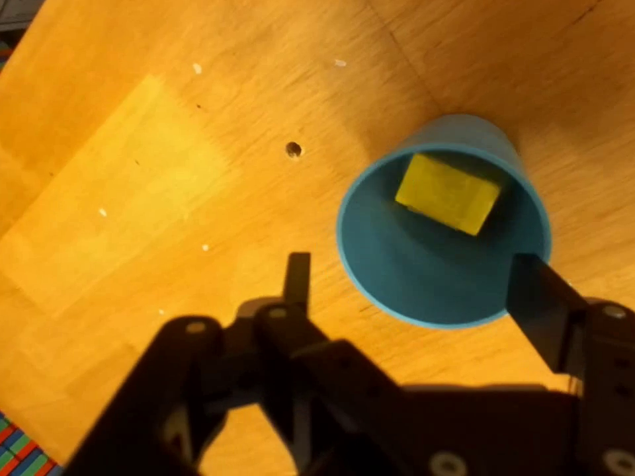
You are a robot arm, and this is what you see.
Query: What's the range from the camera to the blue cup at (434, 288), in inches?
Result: 7.9in from the camera.
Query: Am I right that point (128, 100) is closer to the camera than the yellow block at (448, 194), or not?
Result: no
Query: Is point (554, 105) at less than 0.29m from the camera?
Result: yes
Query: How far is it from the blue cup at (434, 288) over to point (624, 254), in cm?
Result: About 11.3cm apart.
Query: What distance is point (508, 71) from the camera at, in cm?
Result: Roughly 22.5cm from the viewpoint.
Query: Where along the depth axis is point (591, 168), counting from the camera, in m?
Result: About 0.230m.
